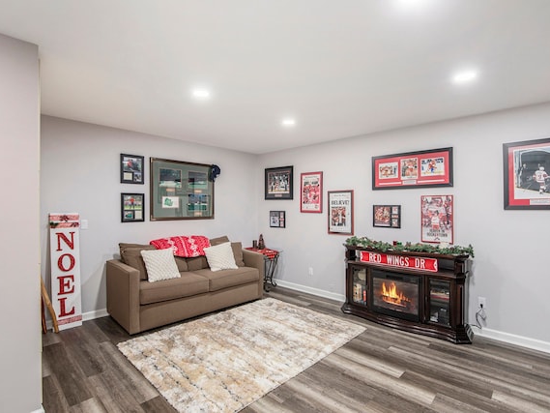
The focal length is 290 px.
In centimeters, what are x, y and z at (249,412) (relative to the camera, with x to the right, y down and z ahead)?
(-18, 145, 205)

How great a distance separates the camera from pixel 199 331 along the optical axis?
133 inches

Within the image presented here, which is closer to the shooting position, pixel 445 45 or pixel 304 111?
pixel 445 45

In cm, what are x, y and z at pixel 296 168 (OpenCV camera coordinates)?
(38, -68, 524)

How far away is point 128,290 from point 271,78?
8.84ft

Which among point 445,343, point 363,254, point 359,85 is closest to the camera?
point 359,85

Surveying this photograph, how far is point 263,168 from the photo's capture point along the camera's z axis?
5.81m

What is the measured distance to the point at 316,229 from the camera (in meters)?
4.93

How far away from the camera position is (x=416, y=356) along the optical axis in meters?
2.86

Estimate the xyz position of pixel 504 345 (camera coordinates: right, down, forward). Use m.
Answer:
(2.45, 1.49, 3.12)

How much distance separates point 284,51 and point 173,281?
112 inches

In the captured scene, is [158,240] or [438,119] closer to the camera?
[438,119]

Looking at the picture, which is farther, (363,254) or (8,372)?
(363,254)

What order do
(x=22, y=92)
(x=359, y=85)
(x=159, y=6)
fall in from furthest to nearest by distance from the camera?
(x=359, y=85)
(x=22, y=92)
(x=159, y=6)

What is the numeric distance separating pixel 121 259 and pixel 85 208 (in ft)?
2.62

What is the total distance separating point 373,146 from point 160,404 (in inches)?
153

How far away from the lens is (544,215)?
299 centimetres

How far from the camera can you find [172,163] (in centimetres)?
456

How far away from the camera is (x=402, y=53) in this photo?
6.77ft

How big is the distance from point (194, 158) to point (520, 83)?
4211 mm

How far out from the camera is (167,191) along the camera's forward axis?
4.50 meters

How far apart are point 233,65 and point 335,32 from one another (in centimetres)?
82

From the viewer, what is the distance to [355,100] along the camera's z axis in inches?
116
